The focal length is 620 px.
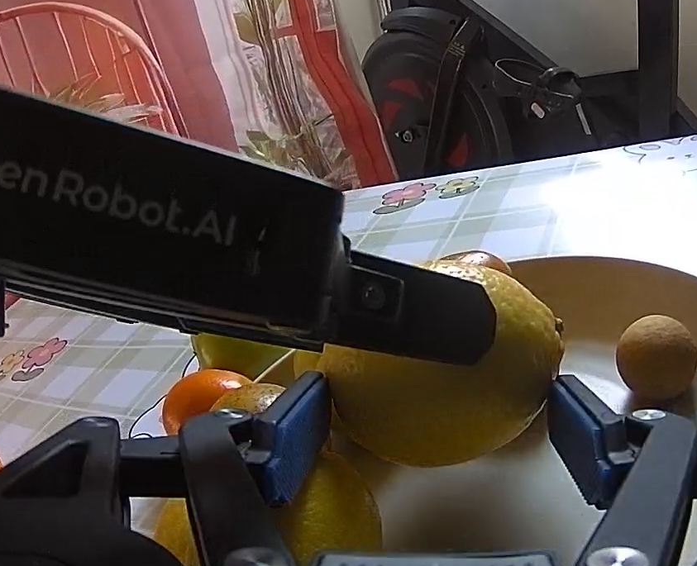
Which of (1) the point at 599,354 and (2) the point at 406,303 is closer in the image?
(2) the point at 406,303

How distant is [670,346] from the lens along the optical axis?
0.17 m

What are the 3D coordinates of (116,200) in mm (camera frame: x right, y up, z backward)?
(-29, 10, -72)

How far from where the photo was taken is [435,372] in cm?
12.3

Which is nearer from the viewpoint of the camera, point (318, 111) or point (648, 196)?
point (648, 196)

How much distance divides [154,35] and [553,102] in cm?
56.0

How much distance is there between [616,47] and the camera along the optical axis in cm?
113.0

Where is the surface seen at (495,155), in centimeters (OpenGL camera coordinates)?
(28.1, 24.5, -115.6)

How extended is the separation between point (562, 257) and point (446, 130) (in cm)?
102.8

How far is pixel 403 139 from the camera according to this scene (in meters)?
1.32

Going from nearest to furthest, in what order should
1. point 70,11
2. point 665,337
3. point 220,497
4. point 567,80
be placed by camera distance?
point 220,497 → point 665,337 → point 70,11 → point 567,80

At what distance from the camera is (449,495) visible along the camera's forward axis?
179 millimetres

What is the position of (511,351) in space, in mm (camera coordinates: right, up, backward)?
(33, -14, -123)

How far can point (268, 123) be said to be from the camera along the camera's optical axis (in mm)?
1018

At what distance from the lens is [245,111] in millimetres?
959

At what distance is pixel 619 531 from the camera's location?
62mm

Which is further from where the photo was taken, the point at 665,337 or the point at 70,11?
the point at 70,11

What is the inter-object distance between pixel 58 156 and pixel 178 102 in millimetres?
825

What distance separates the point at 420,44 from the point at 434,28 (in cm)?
5.5

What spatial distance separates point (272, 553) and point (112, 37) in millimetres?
833

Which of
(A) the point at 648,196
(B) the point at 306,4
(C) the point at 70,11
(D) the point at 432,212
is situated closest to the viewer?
(A) the point at 648,196

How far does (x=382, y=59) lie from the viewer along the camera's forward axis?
1241mm

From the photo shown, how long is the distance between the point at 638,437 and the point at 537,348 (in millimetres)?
38
